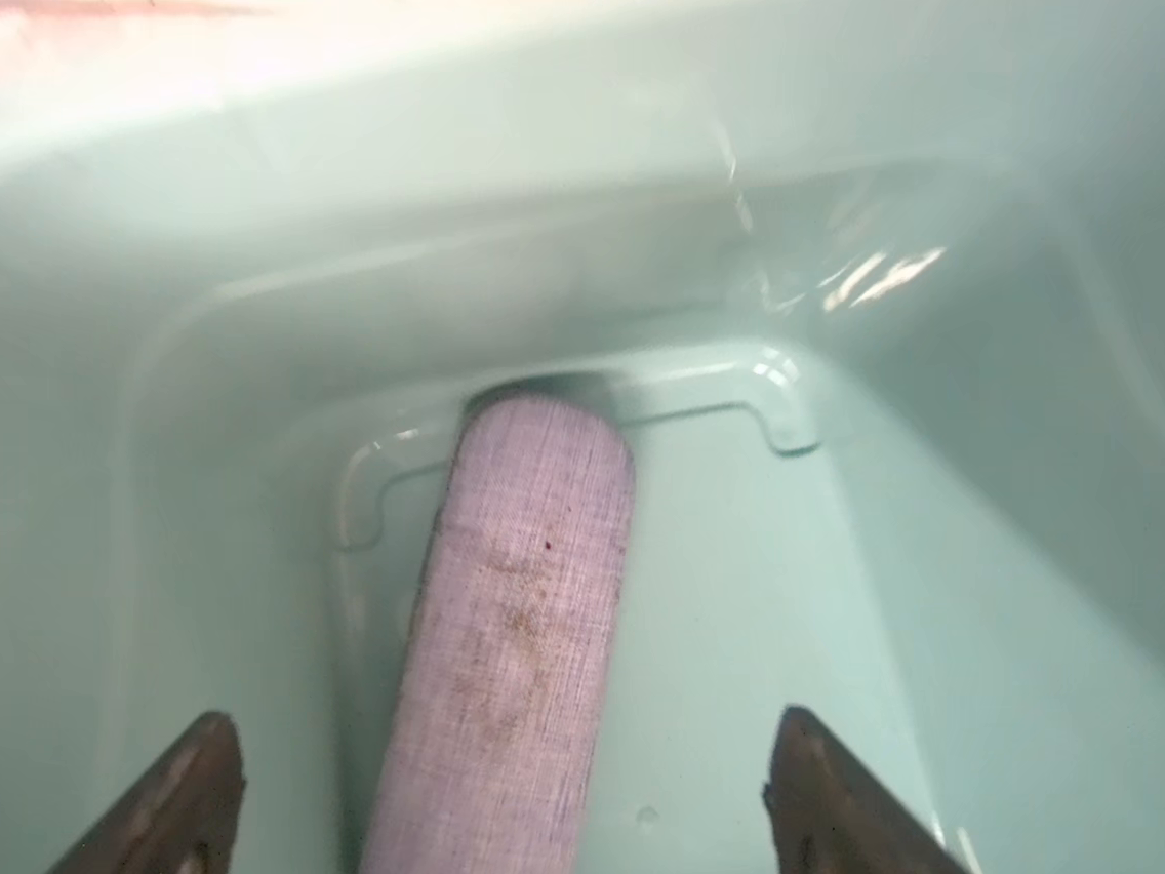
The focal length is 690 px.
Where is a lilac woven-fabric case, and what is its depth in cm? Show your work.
Location: (482, 792)
Endpoints: (404, 673), (601, 710)
Size in pixels = sqrt((601 - 404)^2 + (710 - 673)^2) = 200 px
Real size: about 5.9 cm
Depth = focal length * real size / size in pixels = 690 * 5.9 / 200 = 20.4 cm
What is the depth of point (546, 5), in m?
0.098
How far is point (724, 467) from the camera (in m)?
0.250
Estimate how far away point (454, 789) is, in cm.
19.4
